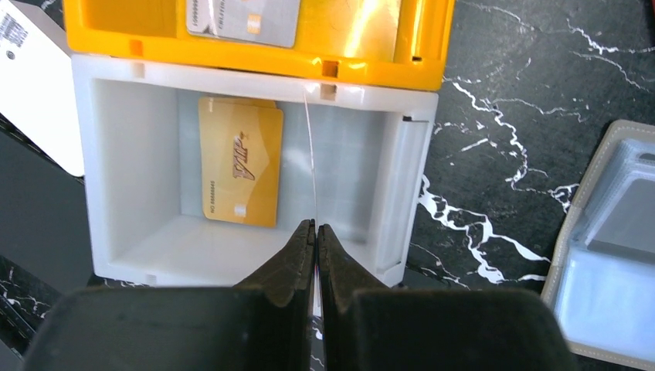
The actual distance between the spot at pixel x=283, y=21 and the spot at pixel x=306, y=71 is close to 8.4 centimeters.
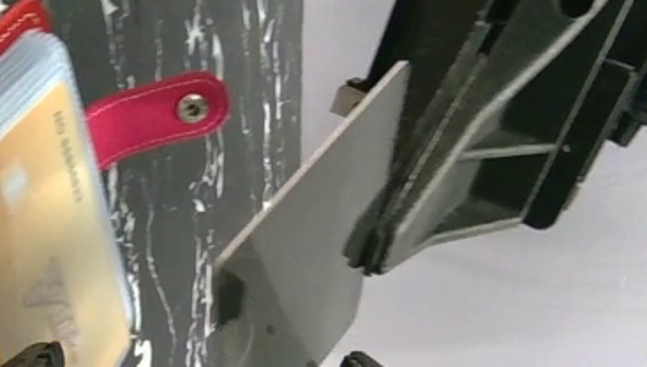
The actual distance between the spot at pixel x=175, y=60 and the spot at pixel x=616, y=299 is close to 46.6 centimeters.
